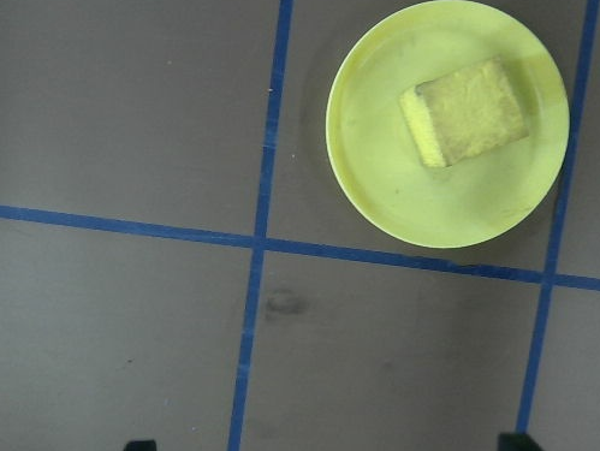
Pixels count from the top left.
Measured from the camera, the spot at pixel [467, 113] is 44.0 centimeters away.
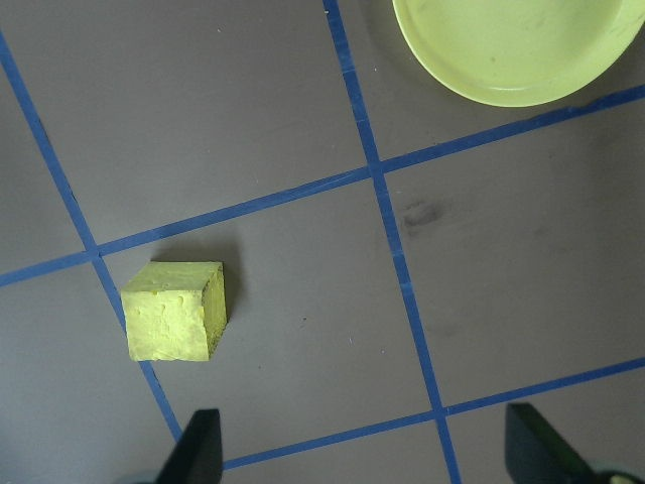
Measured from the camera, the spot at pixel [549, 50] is 34.4 centimeters away.
